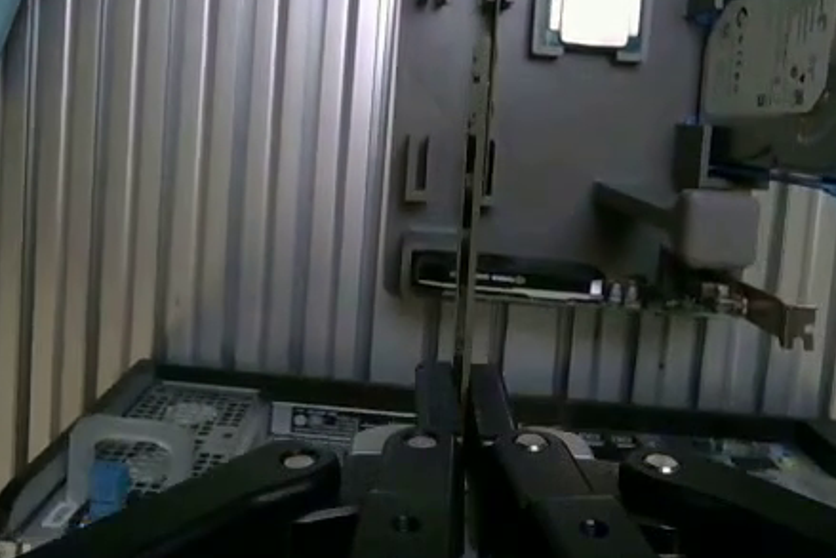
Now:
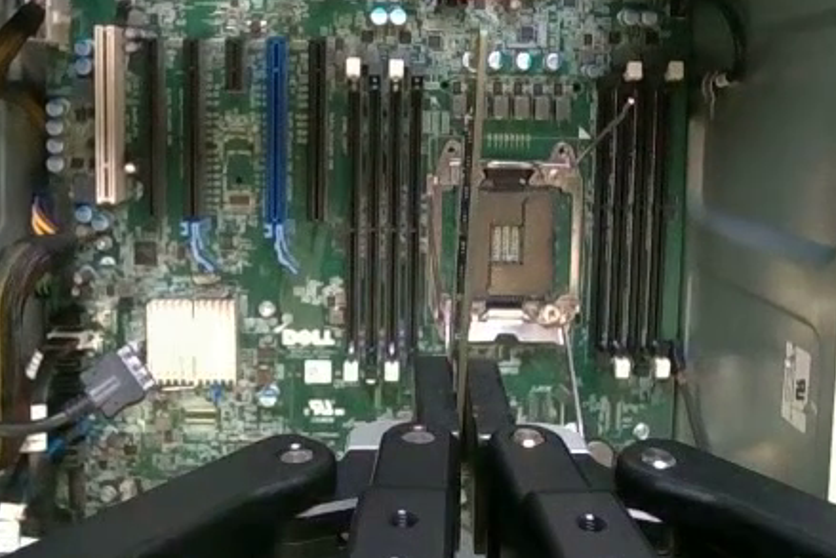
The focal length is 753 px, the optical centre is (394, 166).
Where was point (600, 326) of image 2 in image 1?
out of view
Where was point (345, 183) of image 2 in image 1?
out of view
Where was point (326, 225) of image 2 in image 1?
out of view
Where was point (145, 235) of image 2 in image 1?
out of view
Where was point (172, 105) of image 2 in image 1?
out of view
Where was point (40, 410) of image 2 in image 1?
out of view
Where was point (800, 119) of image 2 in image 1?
out of view
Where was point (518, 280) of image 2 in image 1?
out of view
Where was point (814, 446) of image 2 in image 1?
out of view
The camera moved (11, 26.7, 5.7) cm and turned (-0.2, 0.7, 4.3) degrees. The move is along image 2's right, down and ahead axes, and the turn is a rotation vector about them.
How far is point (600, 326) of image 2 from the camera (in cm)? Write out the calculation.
Match in image 1: out of view, so can't triangulate
Depth by eye: about 38.5 cm
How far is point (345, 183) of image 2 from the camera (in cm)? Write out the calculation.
Match in image 1: out of view, so can't triangulate
Depth by eye: about 37.8 cm
